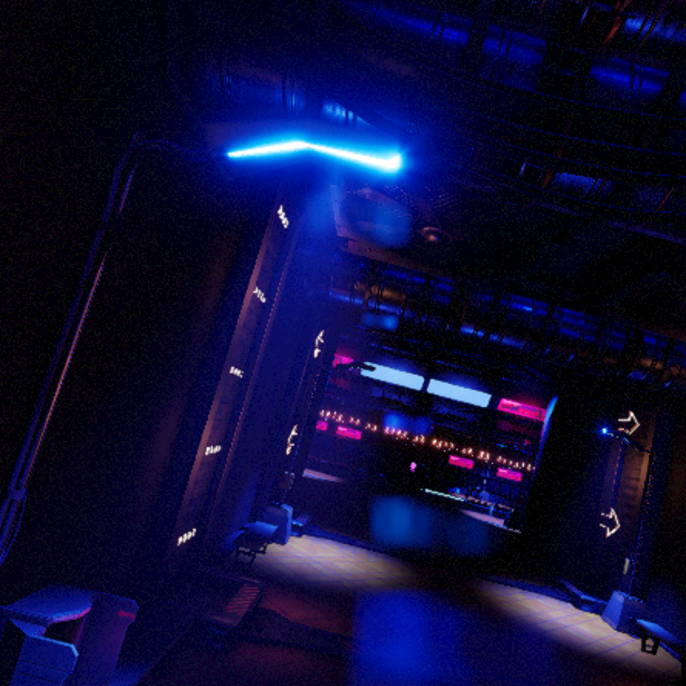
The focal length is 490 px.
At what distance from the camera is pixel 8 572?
17.3 feet

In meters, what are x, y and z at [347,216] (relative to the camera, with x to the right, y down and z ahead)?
(0.14, -2.75, 10.99)

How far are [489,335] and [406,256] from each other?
3282mm

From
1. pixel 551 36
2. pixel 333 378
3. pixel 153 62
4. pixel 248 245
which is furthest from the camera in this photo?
pixel 333 378

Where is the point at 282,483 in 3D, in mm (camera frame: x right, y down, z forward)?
(-1862, 4494, 15797)

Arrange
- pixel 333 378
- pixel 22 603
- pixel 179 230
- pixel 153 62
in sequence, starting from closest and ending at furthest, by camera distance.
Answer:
pixel 22 603 < pixel 153 62 < pixel 179 230 < pixel 333 378

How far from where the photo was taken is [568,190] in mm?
5517

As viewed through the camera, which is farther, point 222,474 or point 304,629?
point 222,474

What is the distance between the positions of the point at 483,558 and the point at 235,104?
19897 millimetres

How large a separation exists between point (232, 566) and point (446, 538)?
13348mm

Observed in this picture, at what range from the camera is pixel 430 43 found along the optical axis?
5.20 metres

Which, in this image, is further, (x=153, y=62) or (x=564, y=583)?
(x=564, y=583)

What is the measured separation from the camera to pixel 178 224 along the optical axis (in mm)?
6938

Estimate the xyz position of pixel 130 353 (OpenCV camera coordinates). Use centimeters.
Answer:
(-266, 15, 655)

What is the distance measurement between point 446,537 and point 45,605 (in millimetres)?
21256

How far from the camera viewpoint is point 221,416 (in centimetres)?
1029

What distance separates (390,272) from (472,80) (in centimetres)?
899

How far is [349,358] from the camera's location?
117 ft

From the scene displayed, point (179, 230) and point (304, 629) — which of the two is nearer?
point (179, 230)

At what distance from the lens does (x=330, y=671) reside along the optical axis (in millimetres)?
8262

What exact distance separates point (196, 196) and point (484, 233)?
5.38m

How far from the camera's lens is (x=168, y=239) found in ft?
22.3

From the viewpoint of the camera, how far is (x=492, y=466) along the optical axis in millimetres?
48326
